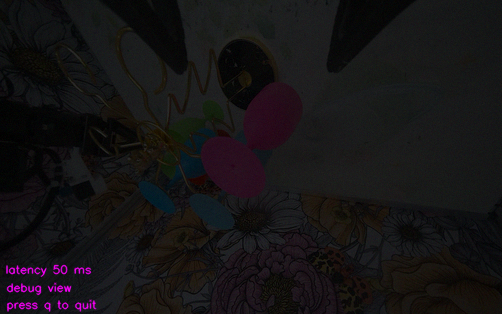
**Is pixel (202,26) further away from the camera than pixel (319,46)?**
Yes.

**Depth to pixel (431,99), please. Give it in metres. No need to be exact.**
0.33 m.

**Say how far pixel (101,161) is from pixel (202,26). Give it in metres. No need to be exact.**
0.63 m.

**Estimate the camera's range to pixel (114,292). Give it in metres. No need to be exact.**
0.53 m.

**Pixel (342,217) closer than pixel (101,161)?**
Yes.

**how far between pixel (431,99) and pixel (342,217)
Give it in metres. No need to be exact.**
0.35 m.

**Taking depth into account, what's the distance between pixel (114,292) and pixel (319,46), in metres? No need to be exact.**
0.82 m.

